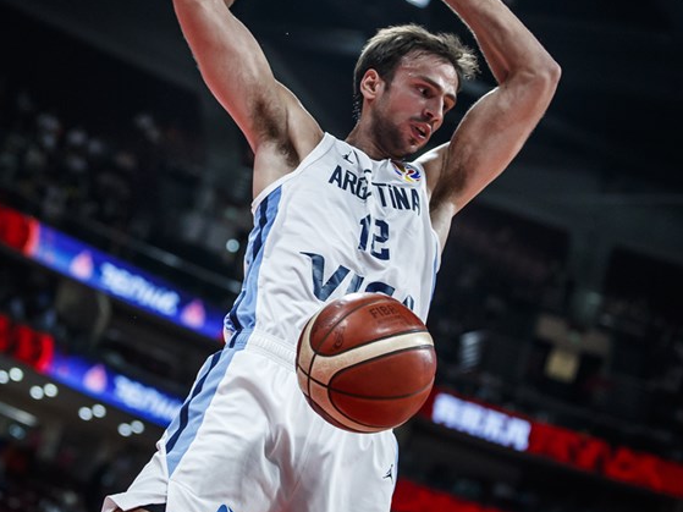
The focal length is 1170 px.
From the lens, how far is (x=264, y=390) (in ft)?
9.70

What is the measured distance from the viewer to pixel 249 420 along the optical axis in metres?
2.91

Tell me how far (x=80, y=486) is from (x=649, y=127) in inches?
523

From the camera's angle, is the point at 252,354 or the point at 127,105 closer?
the point at 252,354

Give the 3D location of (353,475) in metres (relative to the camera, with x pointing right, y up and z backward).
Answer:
(0.03, -0.57, -3.05)

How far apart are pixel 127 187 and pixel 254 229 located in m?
19.3

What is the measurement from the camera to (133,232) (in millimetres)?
21201

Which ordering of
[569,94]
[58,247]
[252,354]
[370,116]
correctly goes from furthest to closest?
[569,94] > [58,247] > [370,116] > [252,354]

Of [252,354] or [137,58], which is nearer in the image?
[252,354]

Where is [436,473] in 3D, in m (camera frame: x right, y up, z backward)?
(1.78, -4.10, -22.50)

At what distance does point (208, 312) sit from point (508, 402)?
5709mm

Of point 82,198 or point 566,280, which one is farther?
point 566,280

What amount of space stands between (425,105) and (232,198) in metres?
19.9

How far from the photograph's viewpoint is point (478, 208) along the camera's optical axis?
25.8m

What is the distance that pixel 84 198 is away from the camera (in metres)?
21.1

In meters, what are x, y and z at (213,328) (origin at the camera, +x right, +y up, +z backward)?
(-2.19, -1.23, -20.00)

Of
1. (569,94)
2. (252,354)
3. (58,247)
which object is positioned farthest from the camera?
(569,94)

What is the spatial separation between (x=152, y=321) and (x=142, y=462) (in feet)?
9.70

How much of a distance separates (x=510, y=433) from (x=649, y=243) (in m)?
7.68

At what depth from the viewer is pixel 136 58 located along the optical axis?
24.2 m

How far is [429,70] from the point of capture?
3599 mm

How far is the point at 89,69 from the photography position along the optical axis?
23.9m

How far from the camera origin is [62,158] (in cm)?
2168
